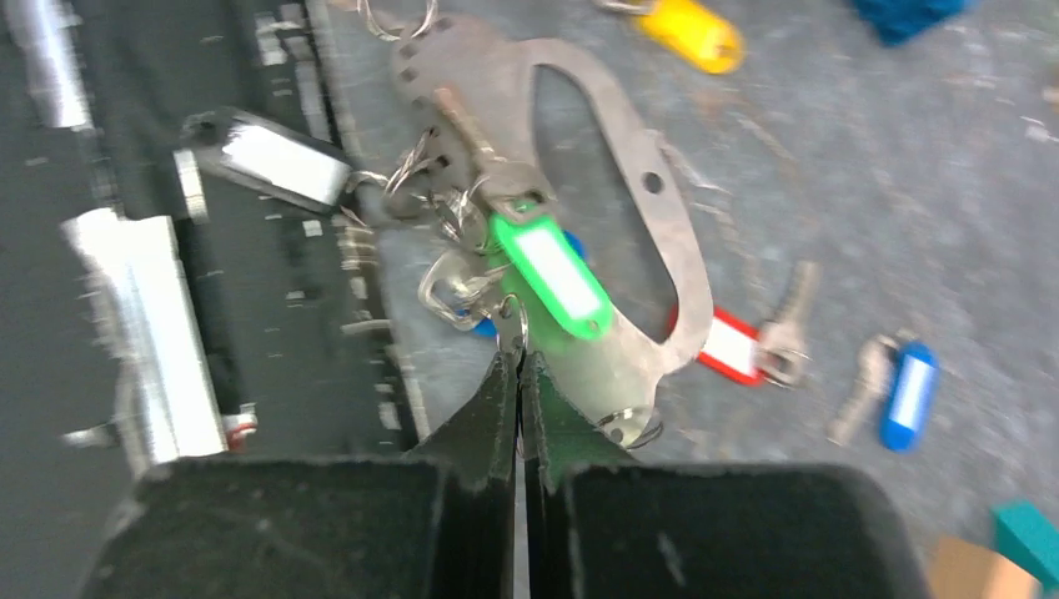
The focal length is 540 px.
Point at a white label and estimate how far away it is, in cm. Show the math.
Position in the image: (538, 243)
Opposite edges: (528, 230), (590, 314)
Size in the image = √((590 - 528)² + (314 - 230)²) = 104 px
Actual size ≈ 3.0 cm
Distance = focal length × actual size / size in the image = 540 × 3.0 / 104 = 15.6 cm
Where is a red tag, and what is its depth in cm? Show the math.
Position in the image: (729, 350)
Opposite edges: (722, 373), (749, 325)
Size in the image = √((749 - 722)² + (373 - 325)²) = 55 px
Actual size ≈ 2.2 cm
Distance = focal length × actual size / size in the image = 540 × 2.2 / 55 = 21.6 cm
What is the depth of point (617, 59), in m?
0.198
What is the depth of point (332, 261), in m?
0.166
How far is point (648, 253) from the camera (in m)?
0.199
